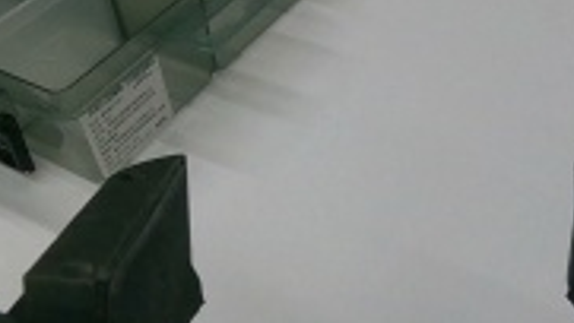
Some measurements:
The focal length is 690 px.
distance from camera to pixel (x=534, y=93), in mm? approximately 241 millimeters
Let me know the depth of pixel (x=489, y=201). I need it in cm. approximately 21.0 centimeters
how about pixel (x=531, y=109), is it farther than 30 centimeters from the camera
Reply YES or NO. NO
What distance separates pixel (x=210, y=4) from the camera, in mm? approximately 240 millimeters
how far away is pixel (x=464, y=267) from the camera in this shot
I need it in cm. approximately 19.6 centimeters
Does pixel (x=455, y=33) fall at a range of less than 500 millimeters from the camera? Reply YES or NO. YES
